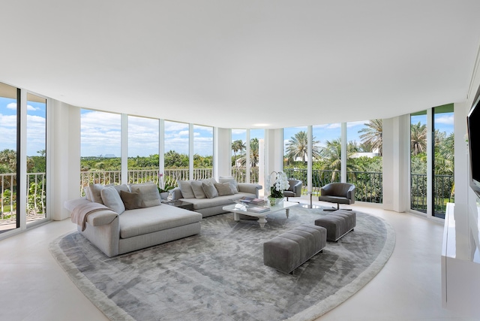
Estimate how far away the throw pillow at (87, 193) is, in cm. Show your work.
Endpoints: (87, 186), (90, 201)
Actual span ≈ 25.7 cm
Apparent span = √((90 - 87)² + (201 - 186)²) = 15 px
Focal length ≈ 240 px
Distance from the camera = focal length × actual span / apparent span = 240 × 25.7 / 15 = 411.2 cm
